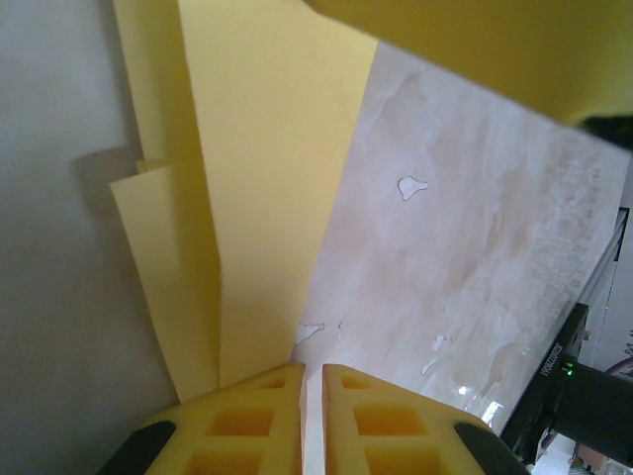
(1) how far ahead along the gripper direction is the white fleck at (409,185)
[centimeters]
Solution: 4.0 centimeters
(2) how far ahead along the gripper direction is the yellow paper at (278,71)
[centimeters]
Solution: 0.5 centimeters
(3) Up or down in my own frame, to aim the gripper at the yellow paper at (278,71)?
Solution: up
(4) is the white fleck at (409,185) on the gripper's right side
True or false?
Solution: true
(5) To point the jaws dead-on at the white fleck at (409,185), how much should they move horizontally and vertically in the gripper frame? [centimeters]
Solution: 2.8 centimeters right / 3.7 centimeters up
